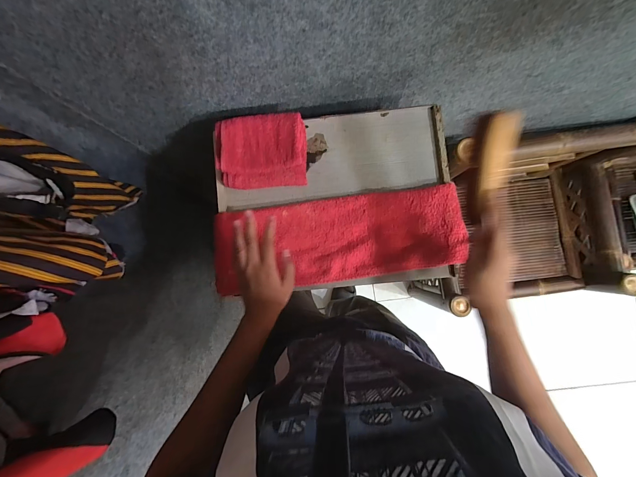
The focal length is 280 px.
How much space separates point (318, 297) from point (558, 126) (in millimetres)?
1054

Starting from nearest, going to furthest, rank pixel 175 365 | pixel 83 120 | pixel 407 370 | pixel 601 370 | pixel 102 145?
pixel 407 370 < pixel 83 120 < pixel 102 145 < pixel 175 365 < pixel 601 370

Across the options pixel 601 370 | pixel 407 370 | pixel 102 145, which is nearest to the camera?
pixel 407 370

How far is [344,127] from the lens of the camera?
19.44 inches

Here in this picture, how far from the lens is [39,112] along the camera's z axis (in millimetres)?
436

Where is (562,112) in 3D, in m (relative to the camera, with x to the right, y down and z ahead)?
(0.590, -0.304, 0.678)

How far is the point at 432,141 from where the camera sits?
0.480 m

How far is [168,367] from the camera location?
661 mm

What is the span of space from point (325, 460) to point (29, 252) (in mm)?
288

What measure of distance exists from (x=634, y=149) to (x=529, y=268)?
17.29 inches

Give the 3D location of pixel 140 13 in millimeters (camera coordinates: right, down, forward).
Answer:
(-190, -241, 302)

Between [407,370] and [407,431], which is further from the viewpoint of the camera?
[407,370]

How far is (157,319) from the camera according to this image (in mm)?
652

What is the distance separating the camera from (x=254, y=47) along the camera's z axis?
0.372 metres

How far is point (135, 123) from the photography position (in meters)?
0.506

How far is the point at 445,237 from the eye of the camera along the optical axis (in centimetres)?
46.1

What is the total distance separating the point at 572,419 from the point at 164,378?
6.648 ft

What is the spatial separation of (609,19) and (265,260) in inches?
23.77

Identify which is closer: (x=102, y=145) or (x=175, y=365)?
(x=102, y=145)

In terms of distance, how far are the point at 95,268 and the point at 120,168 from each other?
408mm

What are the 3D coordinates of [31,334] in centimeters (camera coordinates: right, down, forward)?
(-31.1, 10.5, 30.7)

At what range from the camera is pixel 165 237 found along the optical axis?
0.696 m

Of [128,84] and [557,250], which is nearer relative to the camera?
[128,84]
